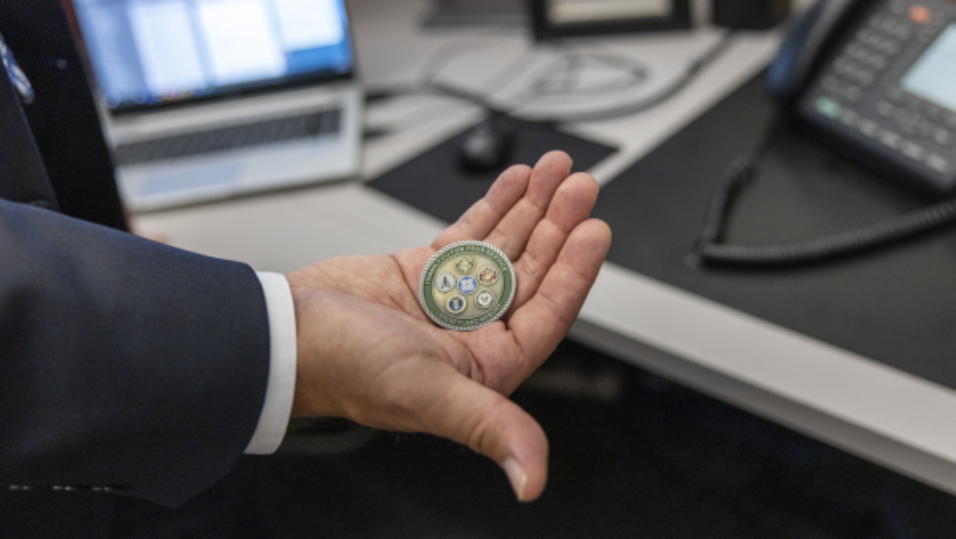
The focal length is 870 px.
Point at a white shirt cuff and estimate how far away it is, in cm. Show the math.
Pixel: (276, 365)
Edges: (270, 453), (282, 276)
Size in the image = √((282 - 270)² + (453 - 276)²) = 177 px
Actual size ≈ 7.3 cm
Distance from the camera = focal length · actual size / size in the image = 870 · 7.3 / 177 = 35.9 cm
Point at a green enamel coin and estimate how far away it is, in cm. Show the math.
Pixel: (467, 286)
Edges: (421, 303), (513, 267)
Size in the image = √((513 - 421)² + (303 - 267)²) = 99 px
Actual size ≈ 4.6 cm
Distance from the camera = focal length · actual size / size in the image = 870 · 4.6 / 99 = 40.4 cm
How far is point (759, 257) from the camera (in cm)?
43.5
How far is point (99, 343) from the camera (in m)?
0.33
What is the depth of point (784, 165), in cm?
50.5
